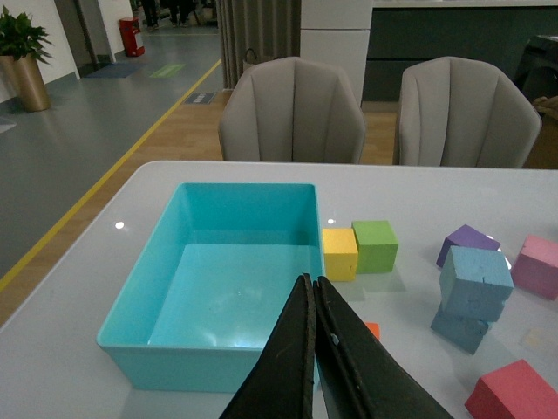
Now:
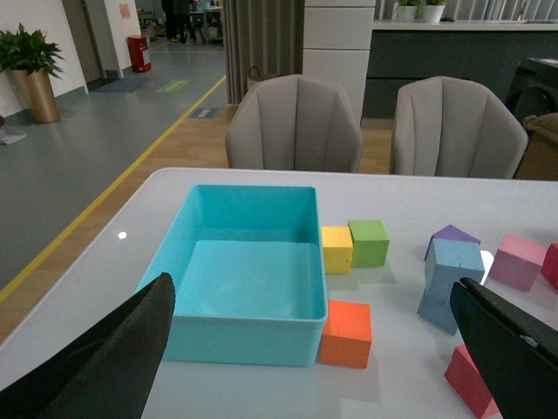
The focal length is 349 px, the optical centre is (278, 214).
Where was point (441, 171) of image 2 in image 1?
[448, 159]
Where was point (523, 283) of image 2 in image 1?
[548, 291]
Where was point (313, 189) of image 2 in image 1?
[312, 187]
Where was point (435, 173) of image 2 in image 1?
[441, 161]
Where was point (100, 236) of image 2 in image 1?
[80, 241]
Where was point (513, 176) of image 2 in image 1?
[525, 163]
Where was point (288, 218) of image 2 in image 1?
[285, 218]
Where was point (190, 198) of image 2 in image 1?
[176, 198]
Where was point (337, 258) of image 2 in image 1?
[341, 265]
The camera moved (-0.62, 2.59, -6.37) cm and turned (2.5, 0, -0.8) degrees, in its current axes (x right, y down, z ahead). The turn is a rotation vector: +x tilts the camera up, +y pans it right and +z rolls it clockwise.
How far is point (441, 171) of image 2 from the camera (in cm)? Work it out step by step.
Same point in image 1: (448, 159)
Lens distortion: small
Corrected for the turn = (448, 159) rotated by (-2.5, 0, 0.8) degrees = (448, 177)
Shift in x = 448 - 441 = 7 px, too small to triangulate
Depth ≈ 109.5 cm
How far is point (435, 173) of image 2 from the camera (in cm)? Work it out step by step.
Same point in image 1: (441, 161)
Lens distortion: small
Corrected for the turn = (441, 161) rotated by (-2.5, 0, 0.8) degrees = (441, 179)
Shift in x = 441 - 435 = 6 px, too small to triangulate
Depth ≈ 109.6 cm
